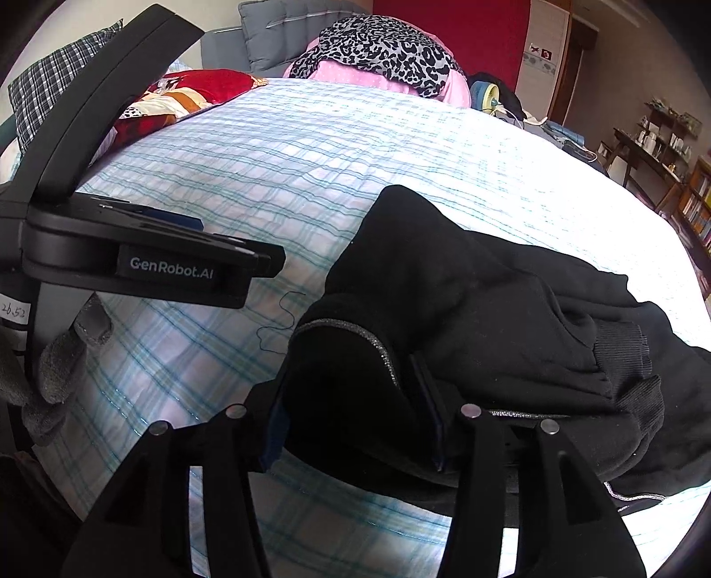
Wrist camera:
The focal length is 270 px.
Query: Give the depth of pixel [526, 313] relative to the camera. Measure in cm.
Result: 13.8 cm
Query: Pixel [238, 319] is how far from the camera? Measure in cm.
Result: 16.1 cm
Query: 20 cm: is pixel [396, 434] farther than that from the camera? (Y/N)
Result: N
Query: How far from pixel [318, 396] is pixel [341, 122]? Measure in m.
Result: 0.473 m
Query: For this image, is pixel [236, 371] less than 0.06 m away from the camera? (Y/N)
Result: N
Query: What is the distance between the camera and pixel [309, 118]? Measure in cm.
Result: 43.6 cm
